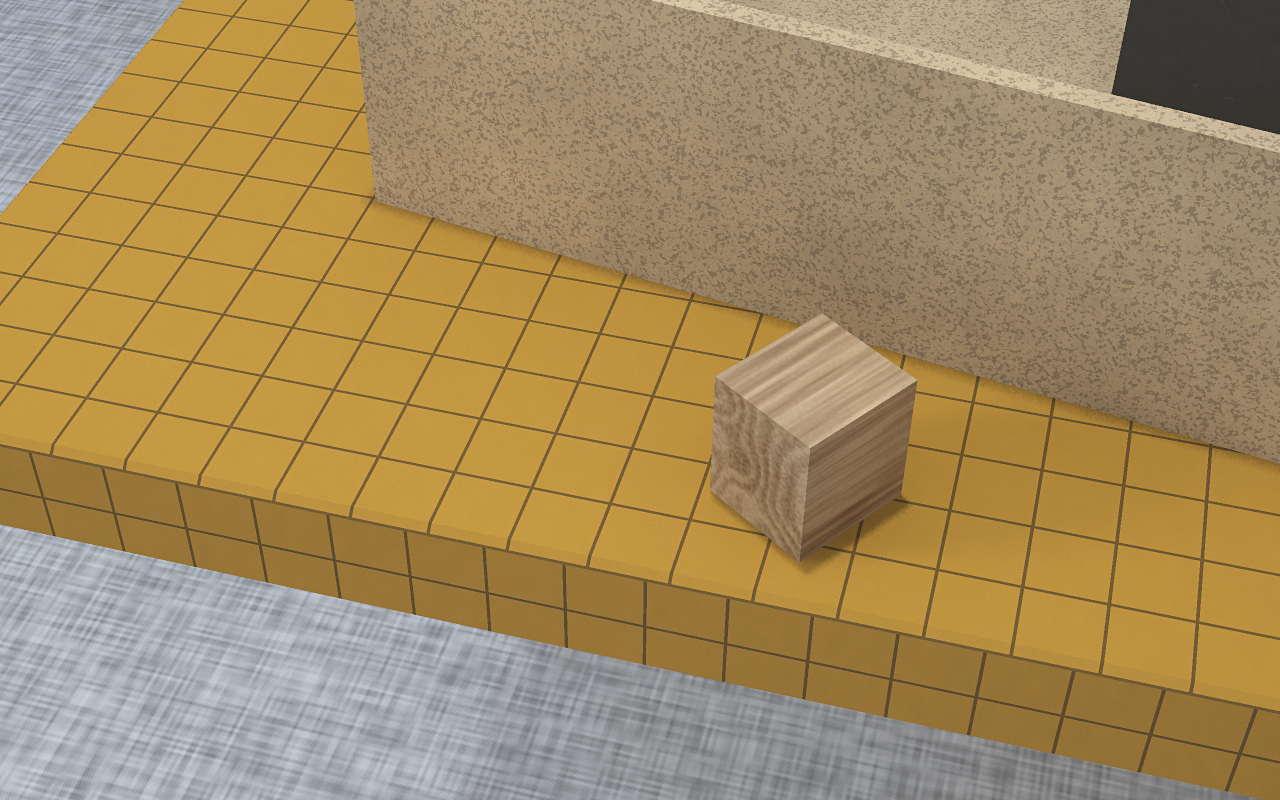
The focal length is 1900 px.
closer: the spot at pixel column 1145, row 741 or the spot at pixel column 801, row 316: The spot at pixel column 1145, row 741.
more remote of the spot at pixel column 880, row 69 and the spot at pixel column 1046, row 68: The spot at pixel column 1046, row 68.
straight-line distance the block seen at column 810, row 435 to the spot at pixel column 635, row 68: 3.8 inches.
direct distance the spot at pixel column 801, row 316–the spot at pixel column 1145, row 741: 4.8 inches.
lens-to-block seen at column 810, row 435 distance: 14.3 inches.
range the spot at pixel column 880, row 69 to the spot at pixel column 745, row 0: 6.2 inches.
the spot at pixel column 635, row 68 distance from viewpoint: 16.1 inches.
